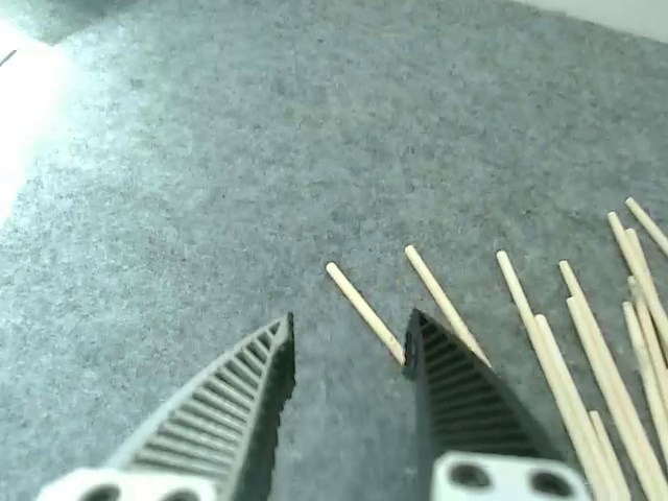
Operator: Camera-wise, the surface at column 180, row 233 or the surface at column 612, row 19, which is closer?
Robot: The surface at column 180, row 233 is nearer.
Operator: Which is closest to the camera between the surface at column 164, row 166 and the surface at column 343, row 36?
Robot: The surface at column 164, row 166 is closer.
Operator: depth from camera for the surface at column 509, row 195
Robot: Its depth is about 28.6 cm.
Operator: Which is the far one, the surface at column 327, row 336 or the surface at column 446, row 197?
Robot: Probably the surface at column 446, row 197.
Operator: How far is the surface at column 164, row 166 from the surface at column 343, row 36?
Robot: Best guess: 17.5 cm.
